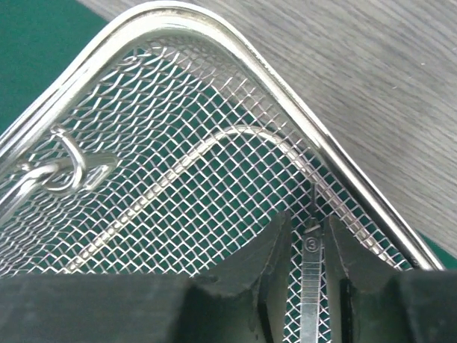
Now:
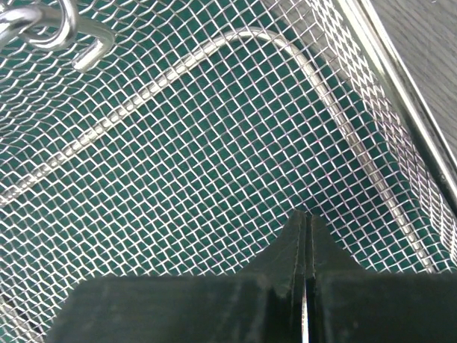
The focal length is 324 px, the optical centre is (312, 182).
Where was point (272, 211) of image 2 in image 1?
hidden
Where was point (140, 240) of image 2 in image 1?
hidden
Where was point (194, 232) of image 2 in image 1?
hidden
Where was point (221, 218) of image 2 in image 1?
hidden
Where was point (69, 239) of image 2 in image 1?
hidden
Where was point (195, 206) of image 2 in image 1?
hidden
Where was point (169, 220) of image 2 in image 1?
hidden
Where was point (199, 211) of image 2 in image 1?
hidden
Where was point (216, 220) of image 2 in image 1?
hidden
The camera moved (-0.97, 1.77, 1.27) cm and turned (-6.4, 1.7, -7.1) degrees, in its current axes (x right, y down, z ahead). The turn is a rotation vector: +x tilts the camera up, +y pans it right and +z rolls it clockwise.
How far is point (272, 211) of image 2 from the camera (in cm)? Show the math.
In image 1: hidden, so can't triangulate
Depth: about 15.4 cm
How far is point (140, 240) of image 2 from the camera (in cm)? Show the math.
In image 1: hidden, so can't triangulate
Depth: about 16.1 cm
